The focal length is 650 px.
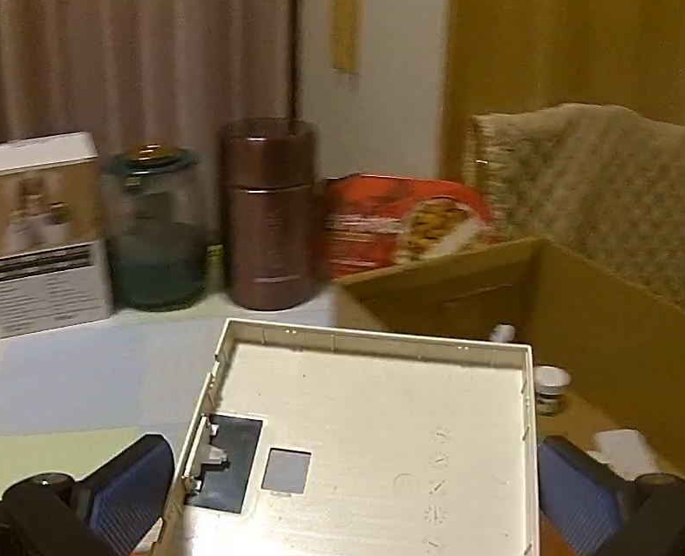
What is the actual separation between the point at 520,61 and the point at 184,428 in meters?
0.627

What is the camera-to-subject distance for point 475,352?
0.175 m

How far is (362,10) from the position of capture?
3.458 feet

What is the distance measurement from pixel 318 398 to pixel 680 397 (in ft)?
1.317

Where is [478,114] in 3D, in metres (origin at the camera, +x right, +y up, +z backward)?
(0.178, 0.216, -0.827)

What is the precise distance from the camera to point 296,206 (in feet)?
2.249

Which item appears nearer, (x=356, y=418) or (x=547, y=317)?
(x=356, y=418)

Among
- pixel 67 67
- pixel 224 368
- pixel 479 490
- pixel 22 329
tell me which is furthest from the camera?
pixel 67 67

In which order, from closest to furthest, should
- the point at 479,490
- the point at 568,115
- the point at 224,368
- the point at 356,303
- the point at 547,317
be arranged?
1. the point at 479,490
2. the point at 224,368
3. the point at 356,303
4. the point at 547,317
5. the point at 568,115

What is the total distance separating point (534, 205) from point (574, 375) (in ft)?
1.093

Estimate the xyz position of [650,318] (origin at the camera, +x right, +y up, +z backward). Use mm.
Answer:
(244, -32, -475)

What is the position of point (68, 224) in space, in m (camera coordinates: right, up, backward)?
(-0.279, 0.055, -0.622)

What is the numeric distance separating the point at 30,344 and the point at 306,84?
1.009m

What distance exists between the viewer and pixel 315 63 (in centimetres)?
137.2

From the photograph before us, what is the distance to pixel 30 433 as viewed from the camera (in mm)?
501

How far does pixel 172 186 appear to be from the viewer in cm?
66.3

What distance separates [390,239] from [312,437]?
0.592 meters

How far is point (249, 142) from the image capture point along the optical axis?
2.131 ft

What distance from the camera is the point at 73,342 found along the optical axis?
63.6cm

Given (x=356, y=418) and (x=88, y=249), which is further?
(x=88, y=249)

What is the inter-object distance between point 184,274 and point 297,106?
0.962m

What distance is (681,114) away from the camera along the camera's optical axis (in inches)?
36.65

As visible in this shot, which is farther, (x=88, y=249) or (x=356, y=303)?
(x=88, y=249)
